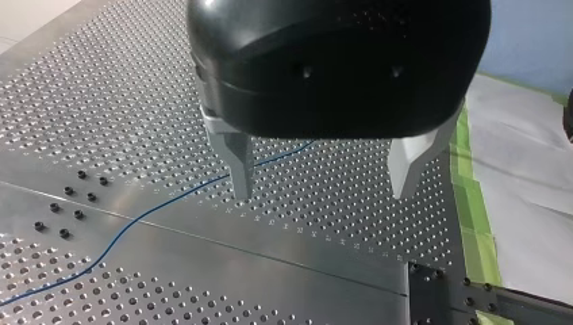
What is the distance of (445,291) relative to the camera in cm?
53.0

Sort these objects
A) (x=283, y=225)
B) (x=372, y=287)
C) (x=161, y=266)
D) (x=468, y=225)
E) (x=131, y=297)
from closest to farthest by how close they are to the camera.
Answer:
(x=131, y=297)
(x=161, y=266)
(x=372, y=287)
(x=283, y=225)
(x=468, y=225)

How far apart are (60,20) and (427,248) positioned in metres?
0.787

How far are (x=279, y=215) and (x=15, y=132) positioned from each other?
0.386 m

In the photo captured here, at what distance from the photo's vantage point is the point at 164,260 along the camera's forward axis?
0.480 metres

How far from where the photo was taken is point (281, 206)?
576 mm

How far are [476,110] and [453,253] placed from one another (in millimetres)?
430

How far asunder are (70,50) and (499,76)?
0.960 metres

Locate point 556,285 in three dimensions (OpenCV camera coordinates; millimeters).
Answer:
(374, 155, 581)

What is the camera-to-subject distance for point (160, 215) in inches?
20.59

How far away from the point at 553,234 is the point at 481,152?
0.637 ft

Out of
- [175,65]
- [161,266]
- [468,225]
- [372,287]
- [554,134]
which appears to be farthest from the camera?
[554,134]

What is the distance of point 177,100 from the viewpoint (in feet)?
2.287

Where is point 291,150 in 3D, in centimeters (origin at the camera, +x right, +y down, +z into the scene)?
(0.0, -3.9, 66.6)

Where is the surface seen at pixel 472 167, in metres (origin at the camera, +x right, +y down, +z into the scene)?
(0.323, -0.014, 0.736)

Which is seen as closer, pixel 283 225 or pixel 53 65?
pixel 283 225

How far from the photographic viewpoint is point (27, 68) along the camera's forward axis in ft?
2.221

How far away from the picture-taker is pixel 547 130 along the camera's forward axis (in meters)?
0.903

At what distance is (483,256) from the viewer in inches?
23.13

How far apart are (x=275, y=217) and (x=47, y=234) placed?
27.2 cm

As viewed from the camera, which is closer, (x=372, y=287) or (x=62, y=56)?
(x=372, y=287)

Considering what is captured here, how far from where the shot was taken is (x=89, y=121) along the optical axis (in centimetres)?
61.9
